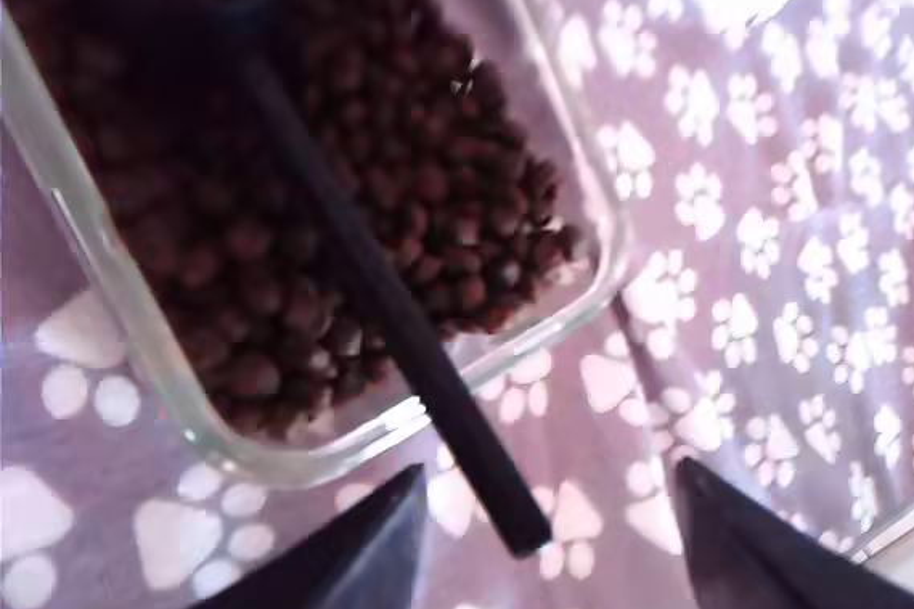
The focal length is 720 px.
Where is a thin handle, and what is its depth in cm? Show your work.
Position in the image: (498, 484)
Edge pixels: (244, 58), (536, 549)
Size in the image = √((536 − 244)² + (549 − 58)²) = 571 px
Physical size ≈ 11.1 cm
Distance = focal length × physical size ÷ size in the image = 720 × 11.1 ÷ 571 = 14.0 cm
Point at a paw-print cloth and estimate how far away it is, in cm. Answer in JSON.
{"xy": [815, 328], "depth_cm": 34.8}
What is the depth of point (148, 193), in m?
0.14
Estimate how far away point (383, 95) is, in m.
0.17
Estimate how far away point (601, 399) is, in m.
0.25
